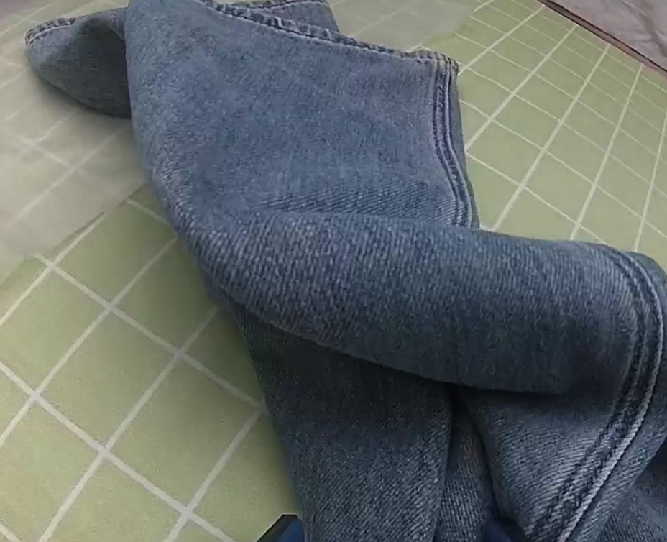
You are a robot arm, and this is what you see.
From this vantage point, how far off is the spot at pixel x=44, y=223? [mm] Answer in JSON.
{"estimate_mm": 231}
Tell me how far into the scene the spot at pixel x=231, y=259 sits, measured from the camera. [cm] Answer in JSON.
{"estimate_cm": 14.0}
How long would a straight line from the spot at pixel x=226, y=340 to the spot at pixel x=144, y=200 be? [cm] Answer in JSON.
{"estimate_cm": 8.7}
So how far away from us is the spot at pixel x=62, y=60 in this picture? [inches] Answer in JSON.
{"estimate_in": 10.8}
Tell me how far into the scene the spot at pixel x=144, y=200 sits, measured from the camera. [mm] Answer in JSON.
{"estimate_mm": 245}
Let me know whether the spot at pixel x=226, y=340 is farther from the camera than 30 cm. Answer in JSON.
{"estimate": false}
